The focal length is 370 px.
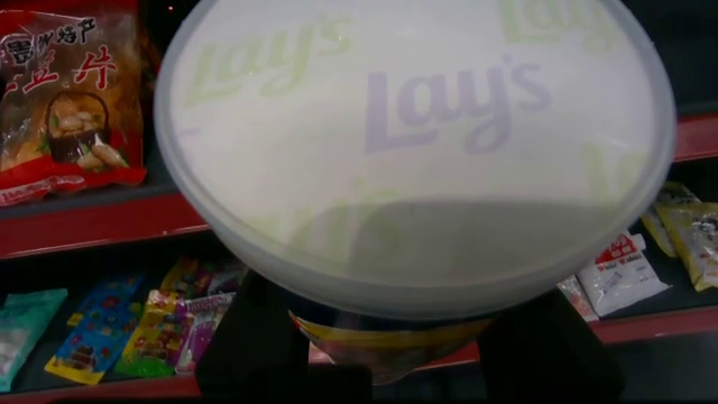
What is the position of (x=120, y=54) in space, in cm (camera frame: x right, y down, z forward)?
(-26.2, -16.7, 39.4)

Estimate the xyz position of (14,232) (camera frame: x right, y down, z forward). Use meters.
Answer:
(-0.345, 0.025, 0.359)

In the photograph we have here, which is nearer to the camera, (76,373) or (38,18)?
(38,18)

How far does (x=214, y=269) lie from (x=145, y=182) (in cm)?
45.7

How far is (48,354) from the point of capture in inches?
28.12

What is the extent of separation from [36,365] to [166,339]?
27.9cm

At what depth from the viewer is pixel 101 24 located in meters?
0.395

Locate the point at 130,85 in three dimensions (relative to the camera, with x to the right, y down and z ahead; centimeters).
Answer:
(-25.5, -13.5, 40.0)

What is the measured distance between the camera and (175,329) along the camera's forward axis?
683 mm

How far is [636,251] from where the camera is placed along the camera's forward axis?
661 mm

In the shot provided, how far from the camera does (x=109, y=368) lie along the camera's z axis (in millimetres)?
675

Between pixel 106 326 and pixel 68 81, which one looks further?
pixel 106 326

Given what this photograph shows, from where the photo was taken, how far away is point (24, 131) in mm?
371

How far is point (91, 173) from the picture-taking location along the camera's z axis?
1.176 ft

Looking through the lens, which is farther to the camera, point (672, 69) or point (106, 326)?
point (106, 326)

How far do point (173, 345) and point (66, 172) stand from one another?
16.61 inches

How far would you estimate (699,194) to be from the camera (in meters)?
0.760

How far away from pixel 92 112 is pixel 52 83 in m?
0.061

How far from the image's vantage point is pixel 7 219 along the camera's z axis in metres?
0.358

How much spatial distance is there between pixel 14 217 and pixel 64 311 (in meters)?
0.536

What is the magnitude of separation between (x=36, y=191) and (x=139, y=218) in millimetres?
117
